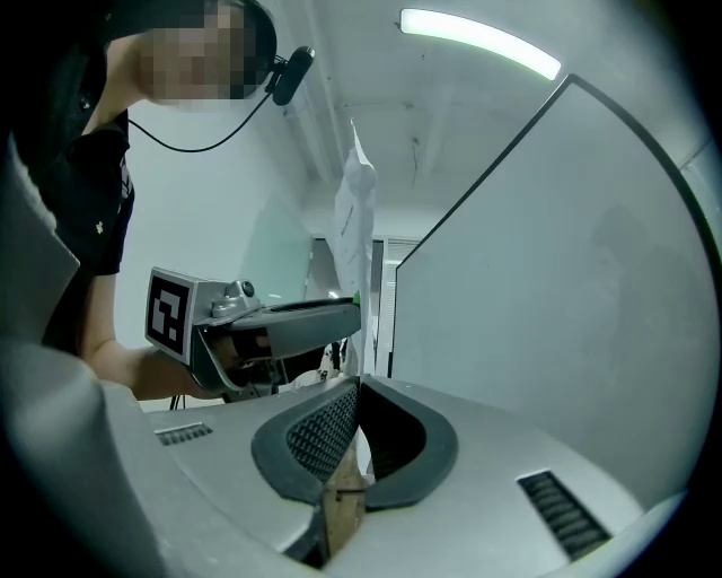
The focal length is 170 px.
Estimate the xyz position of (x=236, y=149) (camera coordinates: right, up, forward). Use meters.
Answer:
(-0.990, 1.097, 0.933)

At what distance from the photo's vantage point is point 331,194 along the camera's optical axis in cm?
217.1

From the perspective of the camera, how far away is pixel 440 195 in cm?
198.8

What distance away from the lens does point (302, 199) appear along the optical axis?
2116mm

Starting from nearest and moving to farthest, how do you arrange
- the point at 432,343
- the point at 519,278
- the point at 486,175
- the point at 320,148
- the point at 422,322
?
the point at 519,278 < the point at 486,175 < the point at 432,343 < the point at 422,322 < the point at 320,148

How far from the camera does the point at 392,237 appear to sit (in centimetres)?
193.0

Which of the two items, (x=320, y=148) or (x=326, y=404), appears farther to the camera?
(x=320, y=148)

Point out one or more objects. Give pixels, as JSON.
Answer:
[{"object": "paper", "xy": [354, 215]}]

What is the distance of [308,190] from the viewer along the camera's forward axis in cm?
222.9

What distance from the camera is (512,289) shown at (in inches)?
11.26

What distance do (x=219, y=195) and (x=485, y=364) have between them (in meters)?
1.65

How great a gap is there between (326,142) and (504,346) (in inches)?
101.04

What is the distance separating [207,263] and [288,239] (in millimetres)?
842

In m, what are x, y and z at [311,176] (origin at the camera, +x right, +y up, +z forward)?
(-0.749, 1.678, 2.231)

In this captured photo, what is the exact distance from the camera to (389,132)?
1643mm

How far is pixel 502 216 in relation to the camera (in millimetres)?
314

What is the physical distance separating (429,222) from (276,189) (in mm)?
1776

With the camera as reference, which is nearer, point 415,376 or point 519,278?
point 519,278
